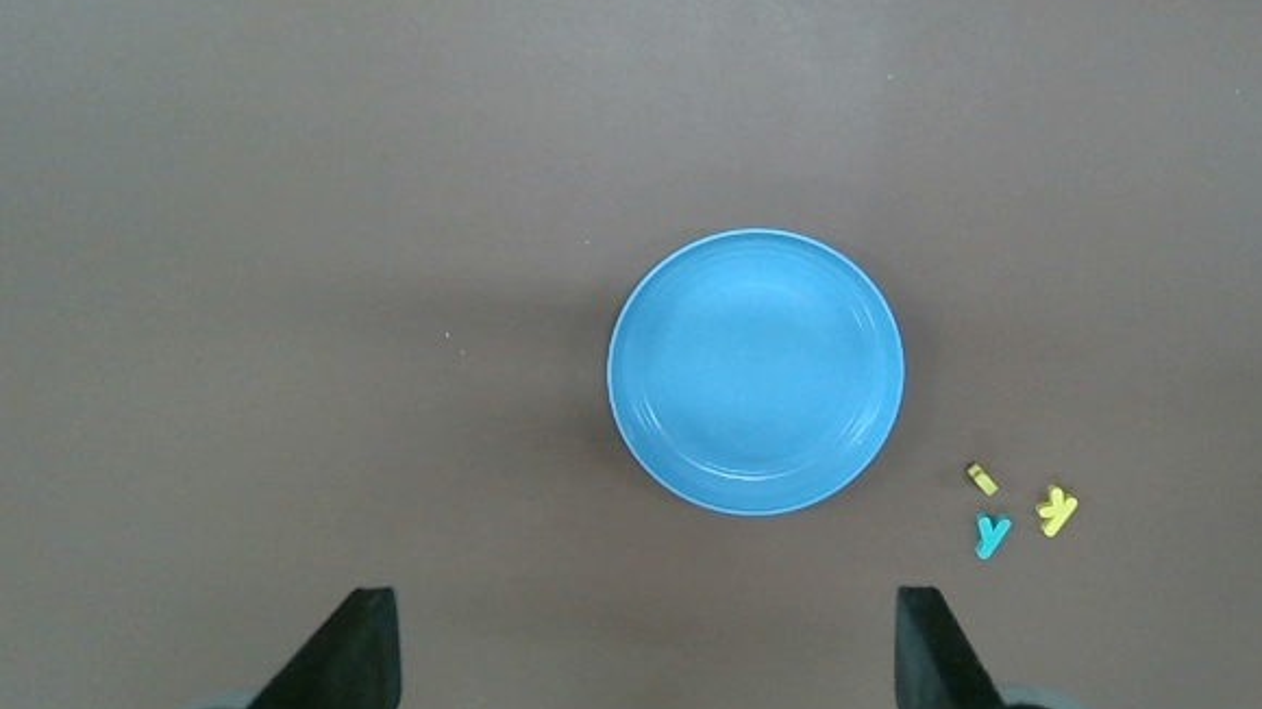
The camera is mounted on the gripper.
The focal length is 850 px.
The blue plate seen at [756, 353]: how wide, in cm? 20 cm.
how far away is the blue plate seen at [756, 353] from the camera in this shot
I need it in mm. 581 mm.
